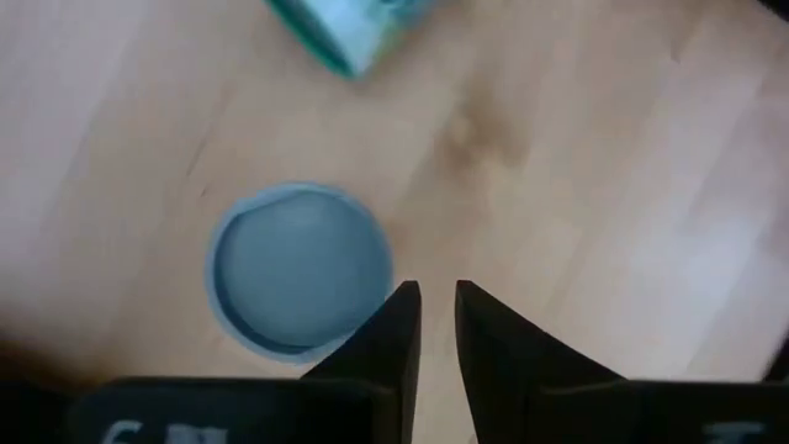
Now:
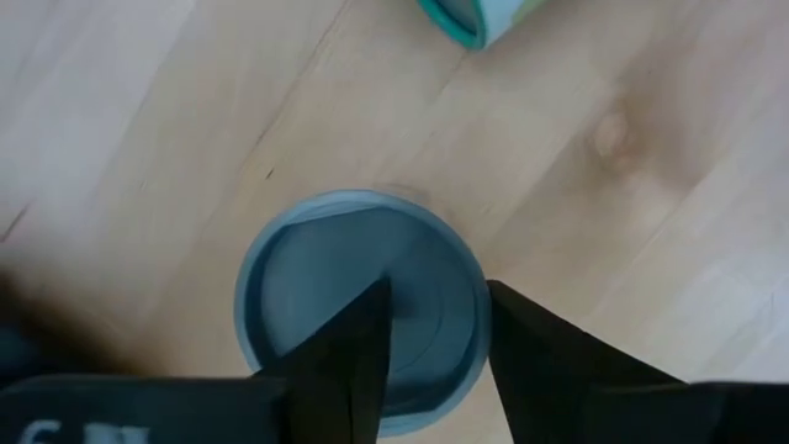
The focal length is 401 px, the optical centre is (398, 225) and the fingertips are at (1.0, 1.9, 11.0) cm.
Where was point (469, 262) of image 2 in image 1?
[378, 233]
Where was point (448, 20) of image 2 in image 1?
[327, 60]
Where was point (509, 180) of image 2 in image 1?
[395, 173]
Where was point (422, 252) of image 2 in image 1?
[344, 227]
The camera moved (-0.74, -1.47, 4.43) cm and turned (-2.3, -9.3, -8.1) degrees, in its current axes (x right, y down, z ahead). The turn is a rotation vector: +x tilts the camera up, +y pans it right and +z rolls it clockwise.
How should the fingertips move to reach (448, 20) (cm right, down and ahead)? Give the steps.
Same point in image 1: (327, 60)
Lens distortion: small
With the camera's turn undone = (327, 60) rotated by (2.3, 9.3, 8.1) degrees = (417, 39)
Parallax in x = 417 - 448 = -31 px
Pixels from centre = 417 - 398 = 19 px
Depth = (focal length × move right - pixels from centre × move ahead) / parallax = (401 × (-0.74) - 19 × 4.43) / (-31) = (-296.74 - 84.17) / (-31) = -380.91 / (-31) = 12.3 cm
Right of the camera = (x - centre x) × depth / focal length = (448 - 398) × 12.3 / 401 = 1.5 cm
Down from the camera = (y - centre y) × depth / focal length = (20 - 225) × 12.3 / 401 = -6.3 cm
From the fingertips = (right, down, depth) - fingertips = (1.5, -6.3, 12.3) - (1.0, 1.9, 11.0) = (0.5, -8.2, 1.3) cm
Between the fingers? no
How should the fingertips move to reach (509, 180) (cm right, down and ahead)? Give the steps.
Same point in image 1: (395, 173)
Lens distortion: small
With the camera's turn undone = (395, 173) rotated by (2.3, 9.3, 8.1) degrees = (469, 160)
Parallax in x = 469 - 509 = -40 px
Pixels from centre = 469 - 398 = 71 px
Depth = (focal length × move right - pixels from centre × move ahead) / parallax = (401 × (-0.74) - 71 × 4.43) / (-40) = (-296.74 - 314.53) / (-40) = -611.27 / (-40) = 15.3 cm
Right of the camera = (x - centre x) × depth / focal length = (509 - 398) × 15.3 / 401 = 4.2 cm
Down from the camera = (y - centre y) × depth / focal length = (180 - 225) × 15.3 / 401 = -1.7 cm
From the fingertips = (right, down, depth) - fingertips = (4.2, -1.7, 15.3) - (1.0, 1.9, 11.0) = (3.2, -3.6, 4.3) cm
Between the fingers? no
